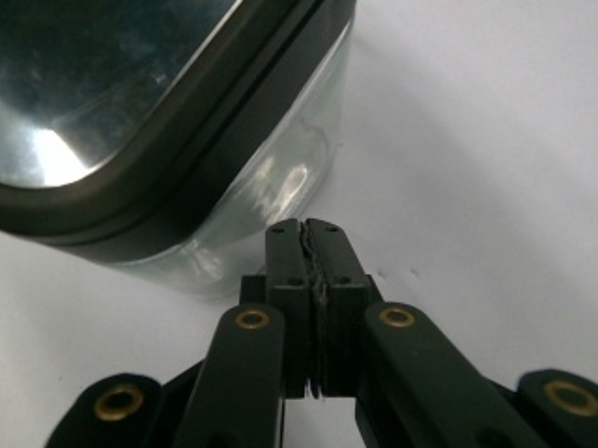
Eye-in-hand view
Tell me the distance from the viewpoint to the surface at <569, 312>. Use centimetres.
Maybe 12.4 centimetres.
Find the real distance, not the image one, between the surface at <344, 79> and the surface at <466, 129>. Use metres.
0.045 metres
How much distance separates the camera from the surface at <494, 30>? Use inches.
Depth: 5.9 inches.
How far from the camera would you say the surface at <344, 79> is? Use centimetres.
The depth is 14.6 centimetres.
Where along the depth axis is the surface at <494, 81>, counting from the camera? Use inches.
It's roughly 5.7 inches from the lens.
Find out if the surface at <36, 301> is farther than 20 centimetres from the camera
Nope
